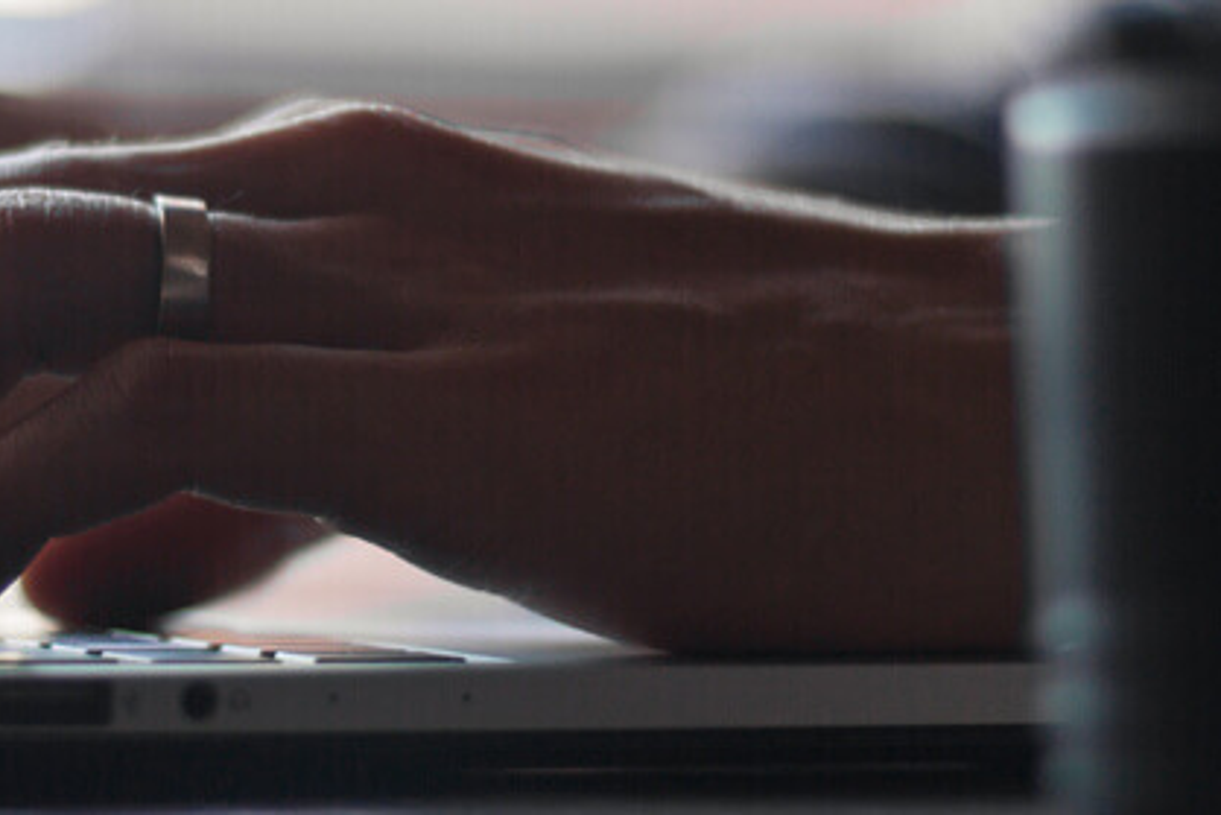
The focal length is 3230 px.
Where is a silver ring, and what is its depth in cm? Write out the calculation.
Pixel: (185, 270)
Edges: (182, 197), (188, 337)
Span in pixels = √((188 − 182)² + (337 − 197)²) = 140 px
Physical span ≈ 1.9 cm
Distance = focal length × physical span ÷ span in pixels = 3230 × 1.9 ÷ 140 = 43.8 cm
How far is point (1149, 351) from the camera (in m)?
0.275
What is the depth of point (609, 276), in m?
0.464
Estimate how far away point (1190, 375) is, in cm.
27.4
